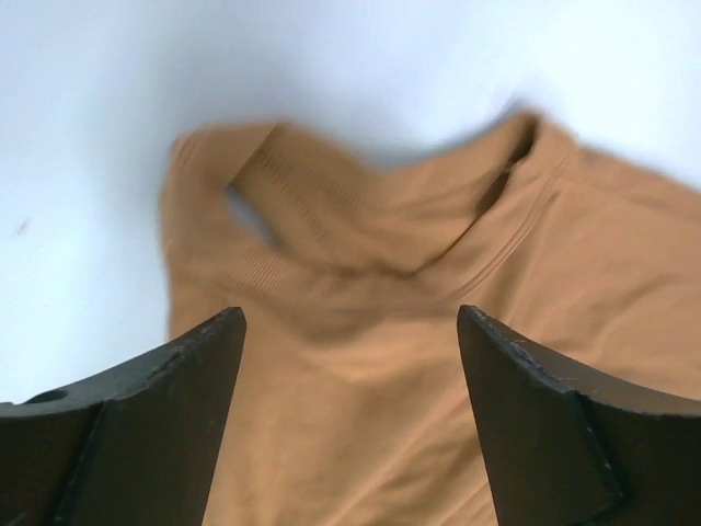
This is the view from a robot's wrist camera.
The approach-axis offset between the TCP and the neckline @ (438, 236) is 7 centimetres.
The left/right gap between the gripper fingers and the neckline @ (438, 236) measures 4 centimetres right.
